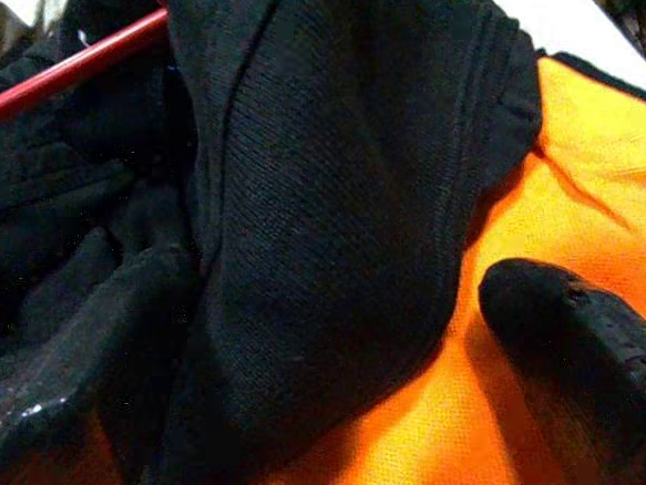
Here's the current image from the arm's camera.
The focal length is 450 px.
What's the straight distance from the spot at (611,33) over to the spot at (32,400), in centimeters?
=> Approximately 19.8 cm
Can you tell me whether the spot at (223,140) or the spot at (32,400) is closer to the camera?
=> The spot at (32,400)
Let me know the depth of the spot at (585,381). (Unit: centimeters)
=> Approximately 6.9 cm
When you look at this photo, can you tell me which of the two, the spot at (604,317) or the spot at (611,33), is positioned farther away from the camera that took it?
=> The spot at (611,33)
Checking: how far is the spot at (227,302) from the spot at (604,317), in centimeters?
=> Approximately 5.9 cm
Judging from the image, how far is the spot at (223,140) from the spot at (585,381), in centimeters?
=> Approximately 6.9 cm
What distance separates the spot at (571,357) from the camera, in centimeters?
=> Approximately 7.2 cm
